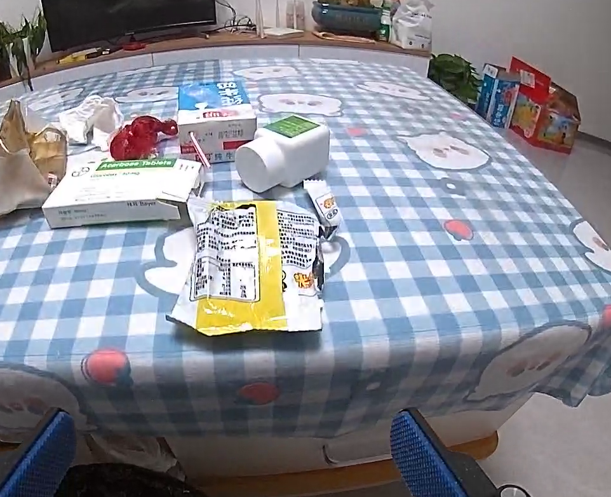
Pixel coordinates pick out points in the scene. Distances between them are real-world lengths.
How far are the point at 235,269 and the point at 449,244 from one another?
0.15m

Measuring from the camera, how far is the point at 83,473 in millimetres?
284

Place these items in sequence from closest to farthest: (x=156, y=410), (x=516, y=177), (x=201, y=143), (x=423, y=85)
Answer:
(x=156, y=410)
(x=201, y=143)
(x=516, y=177)
(x=423, y=85)

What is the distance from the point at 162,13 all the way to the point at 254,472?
5.393 feet

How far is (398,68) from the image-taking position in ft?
2.18

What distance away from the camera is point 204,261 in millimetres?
200

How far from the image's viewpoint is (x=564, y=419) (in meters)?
0.65

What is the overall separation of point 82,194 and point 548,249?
35.8 centimetres

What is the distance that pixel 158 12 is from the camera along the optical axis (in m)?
1.33

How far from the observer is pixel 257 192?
0.951 feet

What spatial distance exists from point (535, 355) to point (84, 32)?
1.80 metres

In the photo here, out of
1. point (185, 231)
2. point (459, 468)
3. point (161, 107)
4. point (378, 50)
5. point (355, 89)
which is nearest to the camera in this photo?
point (459, 468)

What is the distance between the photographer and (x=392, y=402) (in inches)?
9.03

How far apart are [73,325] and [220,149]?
190 mm

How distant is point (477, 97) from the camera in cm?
180.5

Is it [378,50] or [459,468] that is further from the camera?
[378,50]

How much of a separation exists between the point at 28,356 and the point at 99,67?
1522 mm

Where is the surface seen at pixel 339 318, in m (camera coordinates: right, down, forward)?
(0.018, 0.036, 0.204)

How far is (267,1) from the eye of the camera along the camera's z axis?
57.66 inches

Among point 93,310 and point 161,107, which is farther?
point 161,107

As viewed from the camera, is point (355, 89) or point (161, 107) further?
point (355, 89)

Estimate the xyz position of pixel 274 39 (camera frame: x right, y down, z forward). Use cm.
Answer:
(-8.9, -82.8, 138.6)

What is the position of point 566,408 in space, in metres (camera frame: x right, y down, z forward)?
(0.592, 0.313, 0.668)
